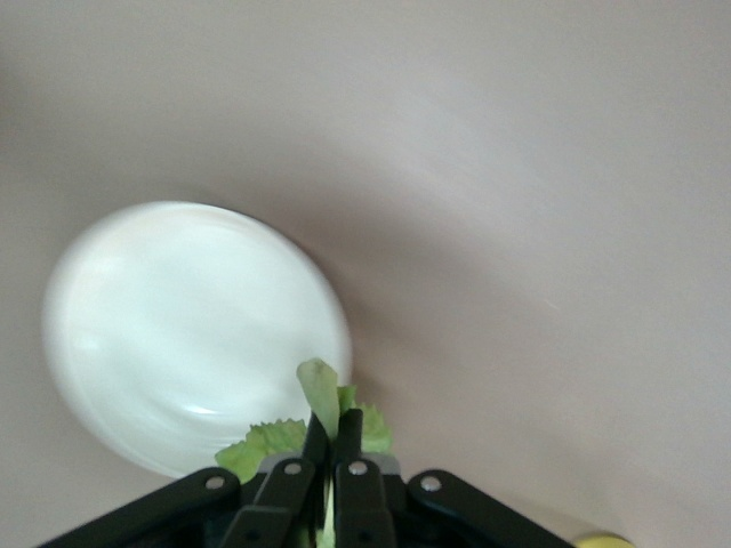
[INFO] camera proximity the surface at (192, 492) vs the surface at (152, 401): The surface at (192, 492).
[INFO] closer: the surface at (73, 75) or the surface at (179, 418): The surface at (73, 75).
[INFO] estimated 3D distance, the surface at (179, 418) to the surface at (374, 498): 26.4 centimeters.
